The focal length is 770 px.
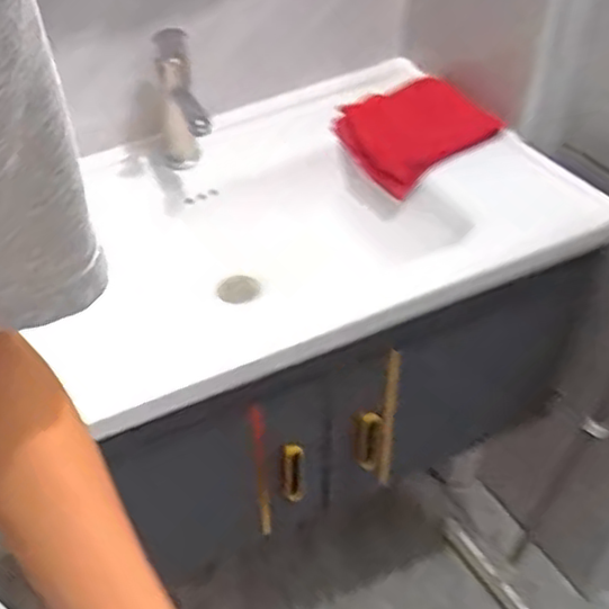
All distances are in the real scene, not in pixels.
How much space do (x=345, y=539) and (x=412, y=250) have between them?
75.6 centimetres

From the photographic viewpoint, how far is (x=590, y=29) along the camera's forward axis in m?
1.13

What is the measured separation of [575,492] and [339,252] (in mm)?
676

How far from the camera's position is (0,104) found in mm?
243

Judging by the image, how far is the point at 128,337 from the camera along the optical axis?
3.458 feet

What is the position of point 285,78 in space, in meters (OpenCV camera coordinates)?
(-0.038, -0.355, 1.253)

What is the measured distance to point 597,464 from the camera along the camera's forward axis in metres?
1.32

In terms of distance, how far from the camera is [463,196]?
1.05 meters

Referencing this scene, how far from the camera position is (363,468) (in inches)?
40.77

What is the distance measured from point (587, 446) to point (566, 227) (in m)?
0.48

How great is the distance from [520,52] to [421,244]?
382mm

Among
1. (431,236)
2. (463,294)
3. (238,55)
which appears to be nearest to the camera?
(463,294)

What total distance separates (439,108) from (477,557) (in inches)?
32.44

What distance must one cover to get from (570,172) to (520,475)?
0.62 meters

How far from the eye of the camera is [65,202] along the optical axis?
300 millimetres

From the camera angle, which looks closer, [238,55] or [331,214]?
[331,214]

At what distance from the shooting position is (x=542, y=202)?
3.327 ft

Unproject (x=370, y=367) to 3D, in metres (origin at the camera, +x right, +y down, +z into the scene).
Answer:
(0.076, 0.079, 0.963)

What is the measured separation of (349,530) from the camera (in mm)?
1565

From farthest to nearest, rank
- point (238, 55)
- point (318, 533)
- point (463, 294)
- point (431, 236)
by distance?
point (318, 533), point (238, 55), point (431, 236), point (463, 294)

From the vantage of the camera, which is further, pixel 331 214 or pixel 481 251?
pixel 331 214

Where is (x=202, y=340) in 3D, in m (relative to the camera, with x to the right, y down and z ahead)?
(-0.144, 0.051, 1.051)
